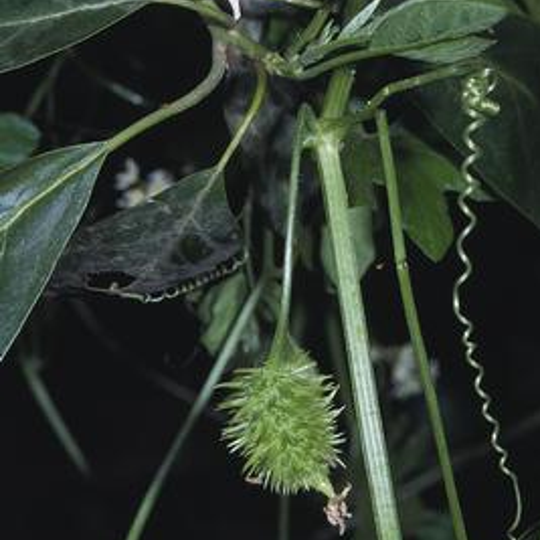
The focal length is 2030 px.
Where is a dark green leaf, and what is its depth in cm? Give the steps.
Location: (156, 243)
Endpoints: (53, 282), (233, 217)
Span in the image = √((233 − 53)² + (282 − 217)²) = 191 px
Physical span ≈ 4.1 cm
Distance = focal length × physical span ÷ span in the image = 2030 × 4.1 ÷ 191 = 43.6 cm
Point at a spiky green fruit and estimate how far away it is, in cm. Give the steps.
Location: (284, 423)
Endpoints: (270, 356), (298, 490)
Span in the image = √((298 − 270)² + (490 − 356)²) = 137 px
Physical span ≈ 2.6 cm
Distance = focal length × physical span ÷ span in the image = 2030 × 2.6 ÷ 137 = 38.5 cm
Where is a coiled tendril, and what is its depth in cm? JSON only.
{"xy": [478, 120], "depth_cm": 43.2}
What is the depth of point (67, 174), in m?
0.41
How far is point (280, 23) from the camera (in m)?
0.46
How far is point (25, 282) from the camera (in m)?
0.40
